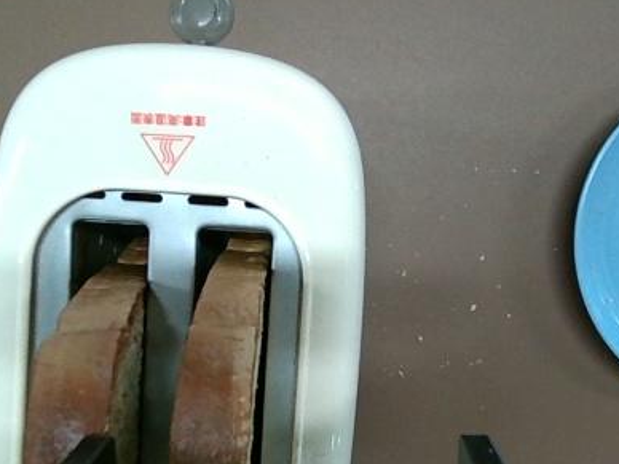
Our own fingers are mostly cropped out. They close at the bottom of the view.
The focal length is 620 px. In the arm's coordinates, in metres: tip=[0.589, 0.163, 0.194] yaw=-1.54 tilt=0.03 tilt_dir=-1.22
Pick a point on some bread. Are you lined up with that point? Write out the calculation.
Bread: at (214, 410)
Spot straight below the gripper: (294, 393)
Error right in the picture ≈ -0.016 m
Error up in the picture ≈ 0.019 m (measured in the arm's xy plane; from this camera angle, the point appears below the landing spot)
Picture right, in the arm's axes = (cos(yaw), sin(yaw)) = (cos(-1.54), sin(-1.54)) = (0.031, -1.000)
Picture up, in the arm's axes = (-sin(yaw), cos(yaw)) = (1.000, 0.031)
Move = error right × picture right + error up × picture up = -0.016 × (0.031, -1.000) + 0.019 × (1.000, 0.031) = (0.019, 0.017) m
New position = tip + move = (0.589, 0.163) + (0.019, 0.017) = (0.608, 0.180) m
Distance to move = √(0.019² + 0.017²) = 0.025 m
Lined up (within 0.02 m)? 0.025 ≥ 0.02, so no
